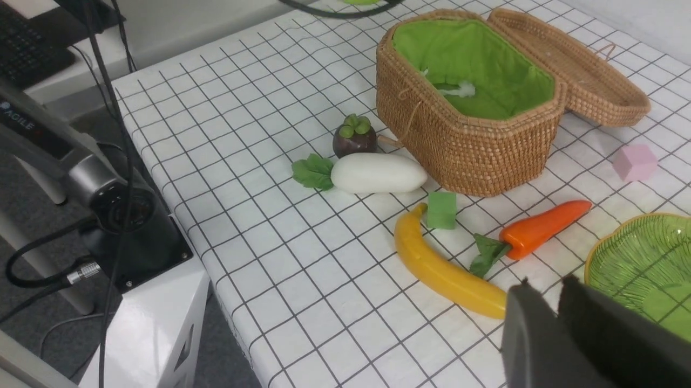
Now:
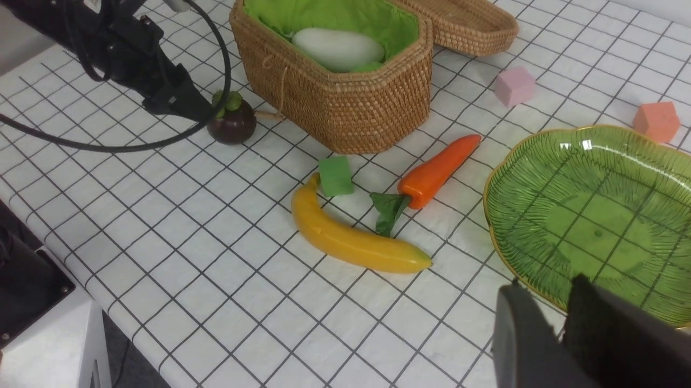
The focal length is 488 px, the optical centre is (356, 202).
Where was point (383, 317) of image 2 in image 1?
[462, 353]
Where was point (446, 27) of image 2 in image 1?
[579, 92]
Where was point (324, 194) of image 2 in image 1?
[426, 224]
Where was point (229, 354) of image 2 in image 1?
[314, 349]
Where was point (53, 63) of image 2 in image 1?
[210, 57]
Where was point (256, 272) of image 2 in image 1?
[351, 281]
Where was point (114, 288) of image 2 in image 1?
[226, 264]
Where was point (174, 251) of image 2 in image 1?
[283, 244]
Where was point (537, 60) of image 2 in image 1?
[663, 142]
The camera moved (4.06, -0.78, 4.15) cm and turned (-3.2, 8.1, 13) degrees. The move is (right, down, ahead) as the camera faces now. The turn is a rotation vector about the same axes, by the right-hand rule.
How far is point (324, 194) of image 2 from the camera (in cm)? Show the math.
In image 1: (426, 224)
Lens distortion: small
Corrected for the turn = (426, 224) rotated by (3.2, -8.1, -13) degrees = (357, 188)
Shift in x = 357 - 324 = 33 px
Pixels from centre = 357 - 356 = 1 px
Depth = (focal length * move right - pixels from centre * move ahead) / shift = (488 * 4.06 - 1 * 4.15) / 33 = (1981.28 - 4.15) / 33 = 1977.13 / 33 = 59.9 cm
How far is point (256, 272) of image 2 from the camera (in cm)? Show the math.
In image 1: (351, 281)
Lens distortion: small
Corrected for the turn = (351, 281) rotated by (3.2, -8.1, -13) degrees = (297, 261)
Shift in x = 297 - 256 = 41 px
Pixels from centre = 297 - 356 = -59 px
Depth = (focal length * move right - pixels from centre * move ahead) / shift = (488 * 4.06 - (-59) * 4.15) / 41 = (1981.28 - (-244.85)) / 41 = 2226.13 / 41 = 54.3 cm
